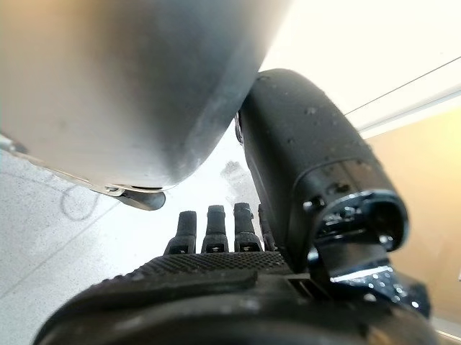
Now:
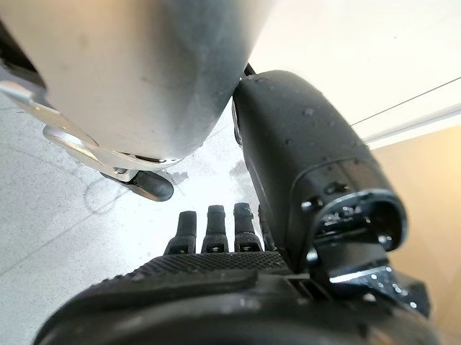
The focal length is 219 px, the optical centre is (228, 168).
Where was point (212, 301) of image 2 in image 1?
on the gripper
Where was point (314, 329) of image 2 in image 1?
on the gripper
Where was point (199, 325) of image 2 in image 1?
on the gripper
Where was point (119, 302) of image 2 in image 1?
on the gripper
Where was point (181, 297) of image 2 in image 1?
on the gripper
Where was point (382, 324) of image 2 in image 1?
on the gripper
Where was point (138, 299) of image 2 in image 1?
on the gripper
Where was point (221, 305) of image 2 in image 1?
on the gripper
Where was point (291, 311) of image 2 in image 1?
on the gripper
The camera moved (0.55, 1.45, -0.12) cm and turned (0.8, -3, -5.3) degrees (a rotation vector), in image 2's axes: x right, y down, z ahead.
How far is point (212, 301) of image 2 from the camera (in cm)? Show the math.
Match in image 1: it moves with the camera, so can't triangulate
Depth ≈ 4.6 cm
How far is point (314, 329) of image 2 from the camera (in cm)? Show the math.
Match in image 1: it moves with the camera, so can't triangulate
Depth ≈ 4.1 cm
